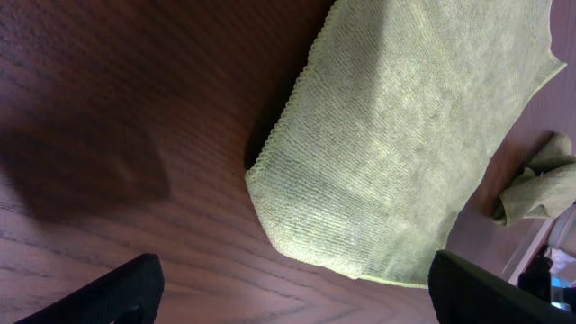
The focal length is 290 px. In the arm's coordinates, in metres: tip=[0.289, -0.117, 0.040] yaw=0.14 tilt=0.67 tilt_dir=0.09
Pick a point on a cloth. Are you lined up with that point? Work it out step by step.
Cloth: pixel (427, 71)
Spot straight below the gripper: (217, 194)
Error right in the picture ≈ 0.146 m
Error up in the picture ≈ 0.040 m
Picture right, in the arm's axes = (cos(yaw), sin(yaw)) = (cos(0.14), sin(0.14)) = (0.990, 0.140)
Picture up, in the arm's axes = (-sin(yaw), cos(yaw)) = (-0.140, 0.990)
Move = error right × picture right + error up × picture up = 0.146 × (0.990, 0.140) + 0.040 × (-0.140, 0.990) = (0.139, 0.060) m
Goal = tip + move = (0.289, -0.117) + (0.139, 0.060) = (0.428, -0.057) m
Distance to move = √(0.139² + 0.060²) = 0.151 m
Lined up (within 0.02 m)? 0.151 ≥ 0.02, so no
